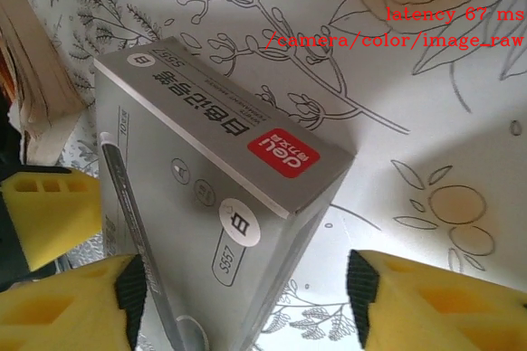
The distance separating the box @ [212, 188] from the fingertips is 1 inch.
